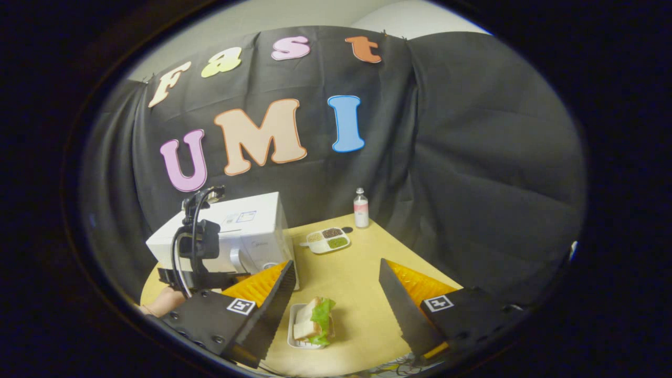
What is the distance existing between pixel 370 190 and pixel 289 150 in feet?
1.45

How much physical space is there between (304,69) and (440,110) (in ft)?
2.16

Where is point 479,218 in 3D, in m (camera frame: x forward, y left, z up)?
(0.527, -0.622, -0.123)

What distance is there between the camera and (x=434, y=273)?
370 mm

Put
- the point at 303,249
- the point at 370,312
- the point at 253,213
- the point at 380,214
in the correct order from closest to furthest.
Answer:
the point at 370,312, the point at 253,213, the point at 303,249, the point at 380,214

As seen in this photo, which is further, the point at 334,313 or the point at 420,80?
the point at 420,80

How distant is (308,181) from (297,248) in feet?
1.06

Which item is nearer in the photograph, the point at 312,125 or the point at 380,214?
the point at 312,125

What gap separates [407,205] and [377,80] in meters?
0.79

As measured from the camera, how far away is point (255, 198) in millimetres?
510

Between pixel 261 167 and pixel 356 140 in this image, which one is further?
pixel 356 140

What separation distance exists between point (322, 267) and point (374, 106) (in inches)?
31.36

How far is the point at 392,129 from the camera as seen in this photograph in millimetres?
736

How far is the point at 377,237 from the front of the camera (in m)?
0.61

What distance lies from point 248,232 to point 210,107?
637 millimetres

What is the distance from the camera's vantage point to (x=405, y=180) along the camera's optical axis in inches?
34.56

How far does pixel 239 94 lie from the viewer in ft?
1.62

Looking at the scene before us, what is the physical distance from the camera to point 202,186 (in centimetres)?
56.8

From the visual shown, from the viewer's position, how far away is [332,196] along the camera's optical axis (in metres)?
0.78

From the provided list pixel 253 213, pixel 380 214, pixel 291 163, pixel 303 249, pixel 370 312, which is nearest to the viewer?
pixel 370 312

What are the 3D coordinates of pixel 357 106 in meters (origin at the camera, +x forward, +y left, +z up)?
(0.666, -0.096, 0.446)

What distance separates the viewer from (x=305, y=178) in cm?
71.1

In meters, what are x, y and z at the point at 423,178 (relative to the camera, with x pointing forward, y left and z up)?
(0.799, -0.455, 0.089)
